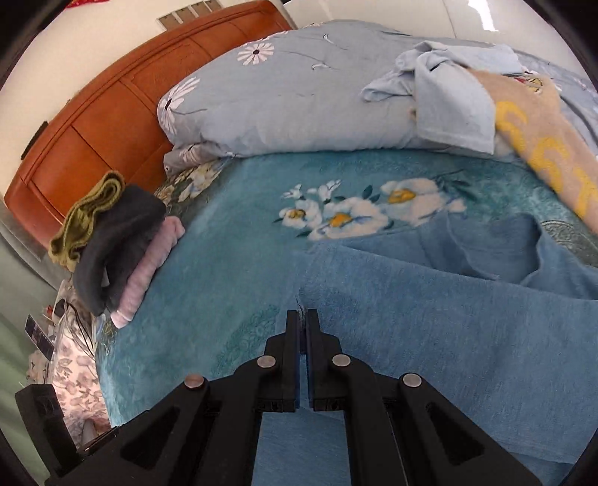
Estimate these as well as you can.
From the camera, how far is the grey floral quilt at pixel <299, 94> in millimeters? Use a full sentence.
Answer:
Along the camera's viewing axis, the grey floral quilt at pixel <299, 94> is 389 mm out.
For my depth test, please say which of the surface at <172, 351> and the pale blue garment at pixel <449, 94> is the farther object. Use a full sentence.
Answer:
Between the surface at <172, 351> and the pale blue garment at pixel <449, 94>, the one lying at greater depth is the surface at <172, 351>.
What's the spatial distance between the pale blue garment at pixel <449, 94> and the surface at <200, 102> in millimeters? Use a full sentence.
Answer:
The pale blue garment at pixel <449, 94> and the surface at <200, 102> sit about 636 mm from each other.
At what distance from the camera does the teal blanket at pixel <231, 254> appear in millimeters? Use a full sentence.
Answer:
In this image, the depth of the teal blanket at pixel <231, 254> is roughly 305 mm.
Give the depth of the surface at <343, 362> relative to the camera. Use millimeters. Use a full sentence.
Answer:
The surface at <343, 362> lies at roughly 76 mm from the camera.
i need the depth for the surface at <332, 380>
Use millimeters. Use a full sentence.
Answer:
Seen from the camera, the surface at <332, 380> lies at a depth of 72 mm.
